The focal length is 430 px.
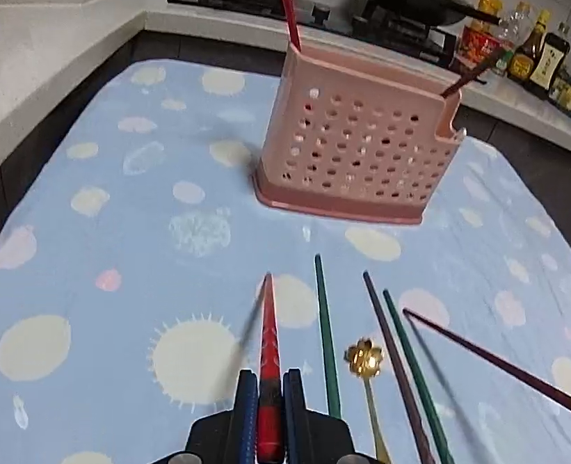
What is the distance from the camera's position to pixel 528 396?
0.979 ft

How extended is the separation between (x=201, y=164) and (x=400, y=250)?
0.699ft

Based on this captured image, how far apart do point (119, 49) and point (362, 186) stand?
48.7 cm

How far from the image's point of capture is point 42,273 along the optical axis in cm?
26.7

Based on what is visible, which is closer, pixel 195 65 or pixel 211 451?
pixel 211 451

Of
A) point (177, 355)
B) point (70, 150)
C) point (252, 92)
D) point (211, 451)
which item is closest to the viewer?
point (211, 451)

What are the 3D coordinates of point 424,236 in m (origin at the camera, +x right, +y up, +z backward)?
(0.145, -0.003, -0.429)

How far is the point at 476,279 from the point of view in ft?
1.32

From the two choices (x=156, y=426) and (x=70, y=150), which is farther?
(x=70, y=150)

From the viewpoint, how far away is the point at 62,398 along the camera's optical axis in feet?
0.68

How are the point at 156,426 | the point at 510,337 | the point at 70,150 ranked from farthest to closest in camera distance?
the point at 70,150 → the point at 510,337 → the point at 156,426

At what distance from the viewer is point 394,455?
0.774 feet

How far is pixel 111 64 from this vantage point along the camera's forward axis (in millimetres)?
605

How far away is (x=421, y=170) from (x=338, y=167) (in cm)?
8.8

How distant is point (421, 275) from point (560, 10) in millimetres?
1510

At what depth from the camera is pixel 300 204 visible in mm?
408

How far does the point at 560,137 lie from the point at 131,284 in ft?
3.44

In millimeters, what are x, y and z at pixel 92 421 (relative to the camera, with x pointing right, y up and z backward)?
(-107, -104, -203)

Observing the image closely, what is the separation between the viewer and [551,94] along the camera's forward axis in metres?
1.16

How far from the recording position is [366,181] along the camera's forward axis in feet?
1.32

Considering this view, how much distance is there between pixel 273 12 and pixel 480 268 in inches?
29.17

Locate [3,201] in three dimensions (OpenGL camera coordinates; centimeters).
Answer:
(-28.0, 3.7, -36.0)
